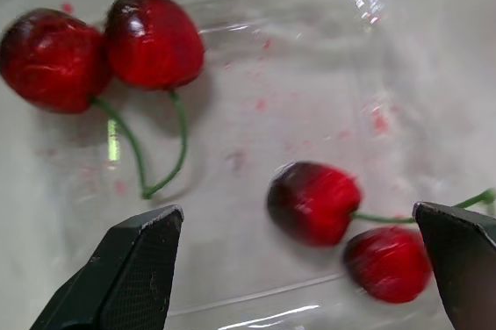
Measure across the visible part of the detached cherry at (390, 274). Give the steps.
Actual size ≈ 2.7 cm
Edge pixels: (376, 229), (400, 303)
Apparent size = √((400 - 376)² + (303 - 229)²) = 78 px
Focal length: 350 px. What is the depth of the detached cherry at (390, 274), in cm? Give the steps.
Depth = focal length · actual size / apparent size = 350 · 2.7 / 78 = 12.1 cm
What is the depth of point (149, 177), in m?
0.127
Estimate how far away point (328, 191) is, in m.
0.113
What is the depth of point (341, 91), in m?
0.132
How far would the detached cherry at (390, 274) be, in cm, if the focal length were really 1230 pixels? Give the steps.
Depth = focal length · actual size / apparent size = 1230 · 2.7 / 78 = 42.6 cm
